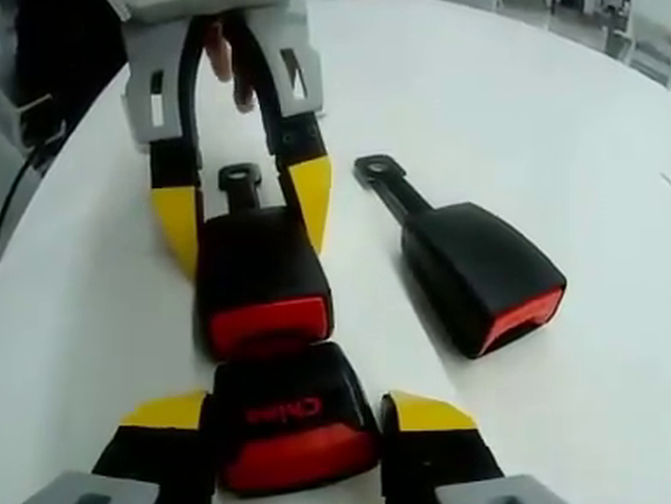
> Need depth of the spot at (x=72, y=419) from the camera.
~11.3 centimeters
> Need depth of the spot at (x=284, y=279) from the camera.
~14.1 centimeters
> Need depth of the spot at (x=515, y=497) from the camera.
~5.3 centimeters
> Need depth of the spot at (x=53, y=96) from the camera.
~93.8 centimeters
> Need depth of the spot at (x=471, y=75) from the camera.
~43.3 centimeters
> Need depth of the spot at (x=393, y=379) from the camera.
~13.8 centimeters
